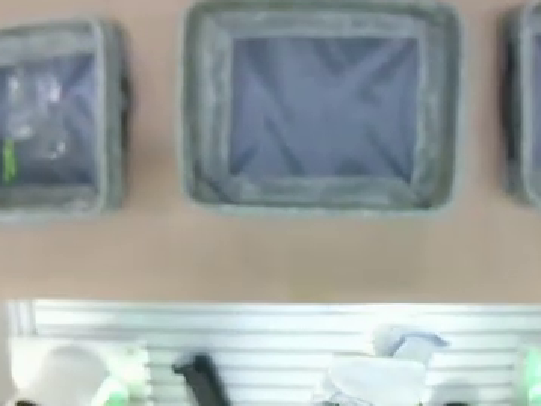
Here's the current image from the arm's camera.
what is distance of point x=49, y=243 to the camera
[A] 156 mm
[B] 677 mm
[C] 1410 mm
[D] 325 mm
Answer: [B]
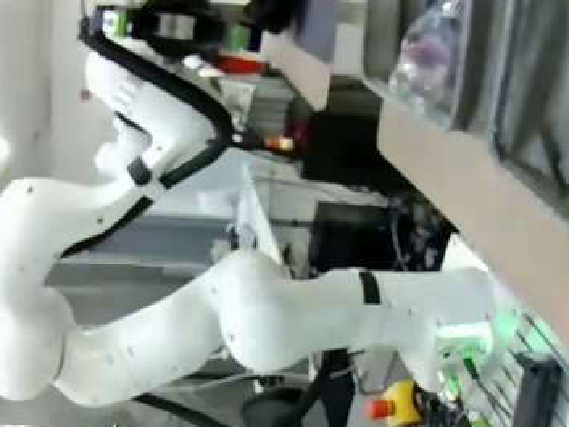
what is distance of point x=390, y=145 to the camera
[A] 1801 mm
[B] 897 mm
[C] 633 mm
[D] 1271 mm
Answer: [B]
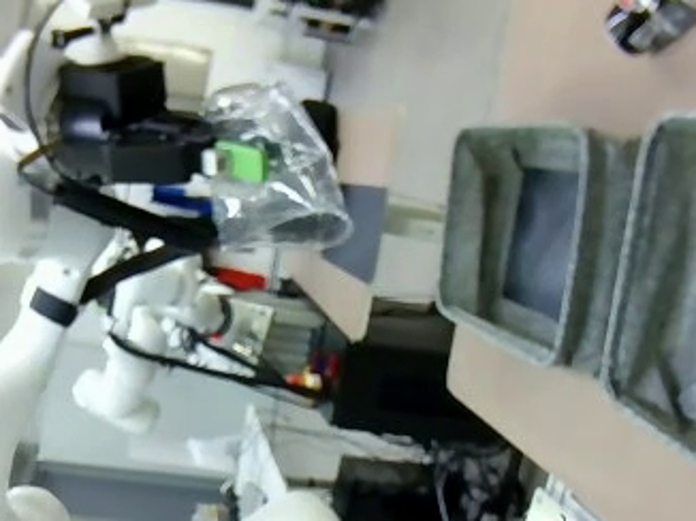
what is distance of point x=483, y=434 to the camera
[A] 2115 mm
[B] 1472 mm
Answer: [A]
